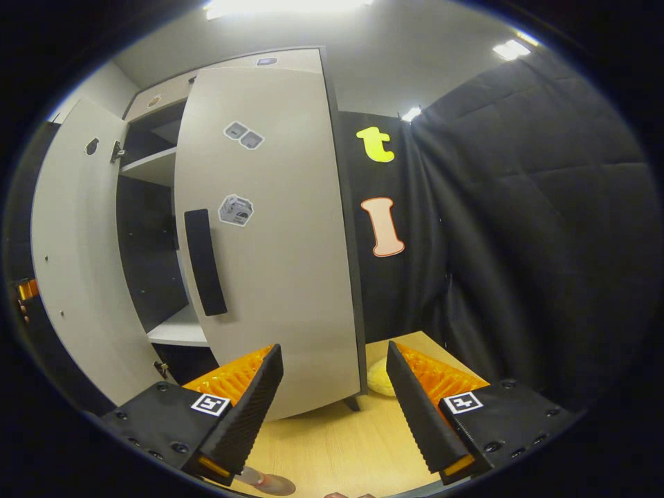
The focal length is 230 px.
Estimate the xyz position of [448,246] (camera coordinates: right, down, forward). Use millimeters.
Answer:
(612, -17, 1046)

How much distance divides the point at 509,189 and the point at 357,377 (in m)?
0.883

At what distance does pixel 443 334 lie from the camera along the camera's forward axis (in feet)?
3.279

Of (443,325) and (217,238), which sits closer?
(217,238)

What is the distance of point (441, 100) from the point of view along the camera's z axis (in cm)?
85.0

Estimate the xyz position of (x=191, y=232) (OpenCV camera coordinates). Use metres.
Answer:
(-0.177, -0.024, 0.239)

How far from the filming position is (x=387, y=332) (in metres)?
1.039

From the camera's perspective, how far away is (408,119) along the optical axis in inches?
48.60

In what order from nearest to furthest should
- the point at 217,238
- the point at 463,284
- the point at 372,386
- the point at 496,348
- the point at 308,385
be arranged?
the point at 217,238 < the point at 308,385 < the point at 372,386 < the point at 496,348 < the point at 463,284

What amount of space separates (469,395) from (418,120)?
1.546 m

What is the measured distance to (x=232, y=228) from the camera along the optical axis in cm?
28.7

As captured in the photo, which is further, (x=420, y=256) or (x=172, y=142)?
(x=420, y=256)

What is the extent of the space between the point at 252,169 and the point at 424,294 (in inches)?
41.63

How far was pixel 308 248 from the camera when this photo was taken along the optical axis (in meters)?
0.330

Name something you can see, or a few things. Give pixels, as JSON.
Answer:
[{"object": "possible bottle", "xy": [267, 482]}]

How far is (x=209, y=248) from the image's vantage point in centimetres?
24.9

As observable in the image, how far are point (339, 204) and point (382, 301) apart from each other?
80.2cm

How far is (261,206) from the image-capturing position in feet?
0.981
